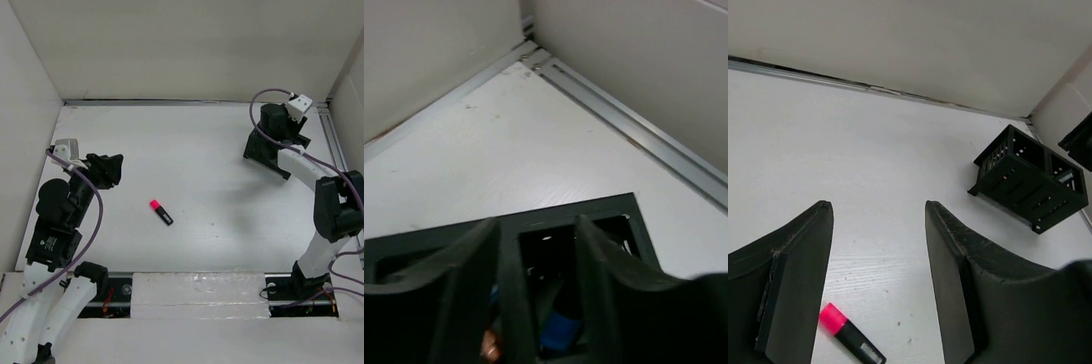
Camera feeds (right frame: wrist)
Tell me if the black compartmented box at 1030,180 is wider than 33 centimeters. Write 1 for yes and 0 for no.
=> 0
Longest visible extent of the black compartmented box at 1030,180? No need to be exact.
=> 22 centimeters
